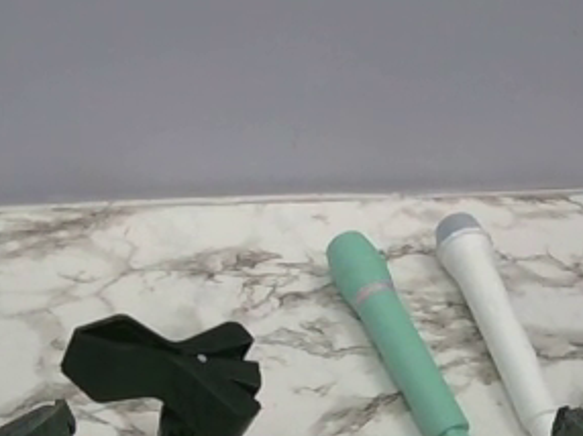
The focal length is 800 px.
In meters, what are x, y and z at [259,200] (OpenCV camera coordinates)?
(-0.029, -0.014, 0.762)

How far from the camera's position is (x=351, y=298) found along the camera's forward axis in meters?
0.648

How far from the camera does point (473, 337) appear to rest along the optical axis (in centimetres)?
65.7

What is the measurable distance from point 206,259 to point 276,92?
154mm

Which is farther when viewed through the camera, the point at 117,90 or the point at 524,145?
the point at 524,145

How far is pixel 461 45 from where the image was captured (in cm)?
70.8

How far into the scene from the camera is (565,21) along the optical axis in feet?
2.333

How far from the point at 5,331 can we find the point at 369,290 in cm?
28.2

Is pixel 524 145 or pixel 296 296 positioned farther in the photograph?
pixel 524 145

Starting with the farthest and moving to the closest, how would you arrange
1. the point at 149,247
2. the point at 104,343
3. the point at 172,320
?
the point at 149,247 → the point at 172,320 → the point at 104,343

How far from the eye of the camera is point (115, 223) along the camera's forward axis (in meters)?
0.715

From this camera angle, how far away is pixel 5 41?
0.631 meters

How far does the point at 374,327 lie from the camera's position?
62.4 centimetres

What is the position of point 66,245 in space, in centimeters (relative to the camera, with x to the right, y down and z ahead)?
(-18.8, 2.5, 68.8)

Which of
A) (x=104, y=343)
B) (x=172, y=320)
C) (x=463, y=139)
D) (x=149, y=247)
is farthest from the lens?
(x=463, y=139)

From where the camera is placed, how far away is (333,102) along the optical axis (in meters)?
0.721

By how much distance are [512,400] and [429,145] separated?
27.7 cm

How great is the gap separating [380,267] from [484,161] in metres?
0.211

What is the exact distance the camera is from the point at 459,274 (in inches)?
26.59

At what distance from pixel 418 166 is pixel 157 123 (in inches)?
9.97

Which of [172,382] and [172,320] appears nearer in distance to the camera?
[172,382]

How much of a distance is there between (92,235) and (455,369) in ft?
1.075

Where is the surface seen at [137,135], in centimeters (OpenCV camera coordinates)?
(-13.0, -6.8, 70.6)
